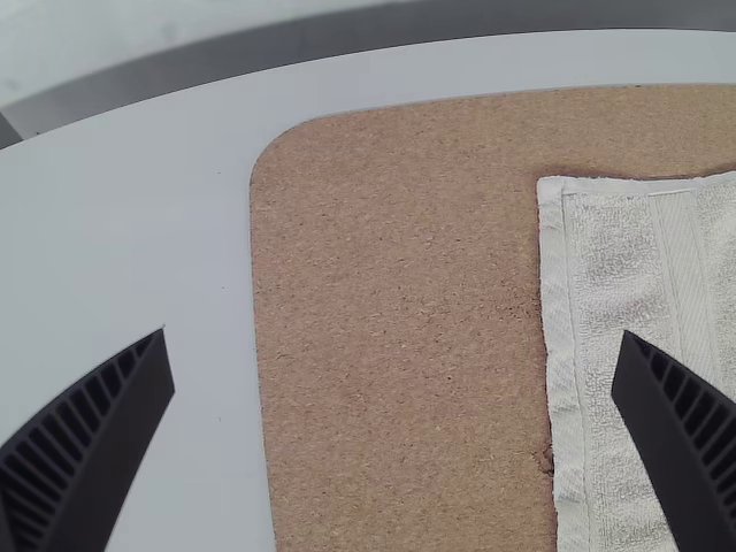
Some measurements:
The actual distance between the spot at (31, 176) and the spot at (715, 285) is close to 39 cm.
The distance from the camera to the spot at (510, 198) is 30 cm.
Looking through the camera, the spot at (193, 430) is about 27 cm away.
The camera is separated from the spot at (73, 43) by 58 cm.
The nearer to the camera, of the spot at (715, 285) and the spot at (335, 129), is the spot at (715, 285).
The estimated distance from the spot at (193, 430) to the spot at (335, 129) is 17 cm.
